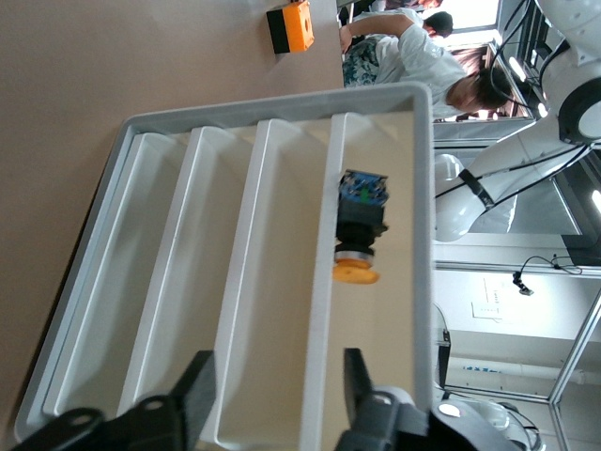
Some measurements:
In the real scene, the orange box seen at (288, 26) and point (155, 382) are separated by 0.630 m, point to point.
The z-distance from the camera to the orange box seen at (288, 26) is 0.660 m.
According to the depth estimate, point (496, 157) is 0.766 m from the camera.
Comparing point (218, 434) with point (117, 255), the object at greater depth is point (117, 255).
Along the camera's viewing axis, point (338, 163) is 0.271 m out.
